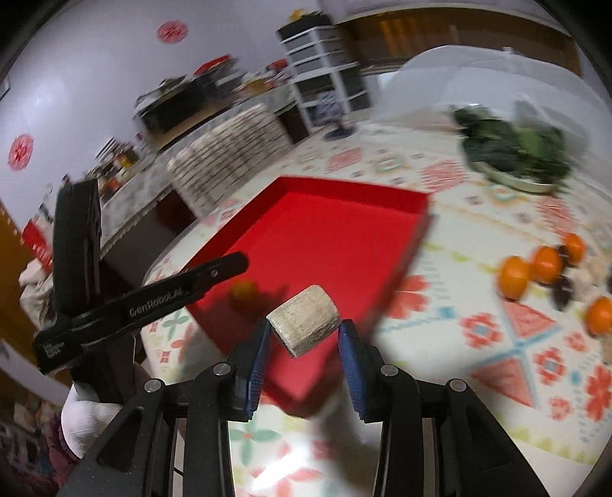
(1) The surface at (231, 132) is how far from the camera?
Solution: roughly 60.6 cm
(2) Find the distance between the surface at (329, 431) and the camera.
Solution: roughly 13.6 cm
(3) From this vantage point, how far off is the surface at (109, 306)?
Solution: roughly 8.4 cm
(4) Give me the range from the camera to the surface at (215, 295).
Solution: roughly 27.0 cm
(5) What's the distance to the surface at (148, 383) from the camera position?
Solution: roughly 6.1 cm
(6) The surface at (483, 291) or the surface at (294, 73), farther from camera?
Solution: the surface at (294, 73)
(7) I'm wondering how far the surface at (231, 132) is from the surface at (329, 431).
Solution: roughly 73.6 cm
